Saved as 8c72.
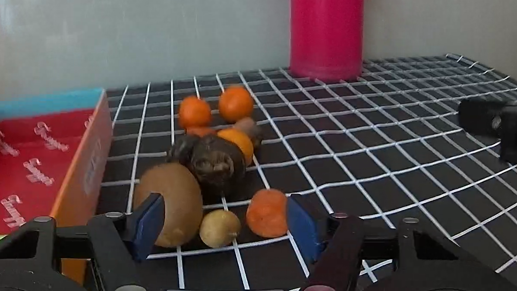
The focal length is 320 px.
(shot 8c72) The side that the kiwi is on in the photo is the left.
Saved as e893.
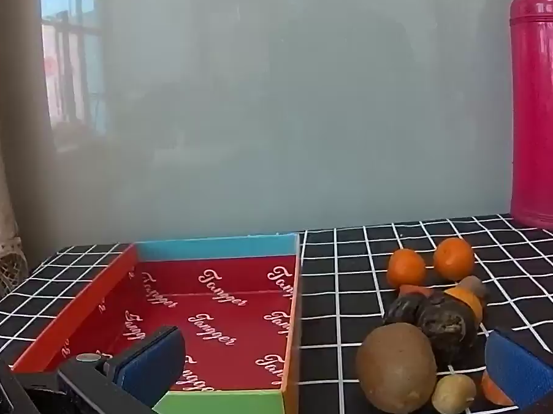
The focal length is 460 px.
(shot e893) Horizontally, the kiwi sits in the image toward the right.
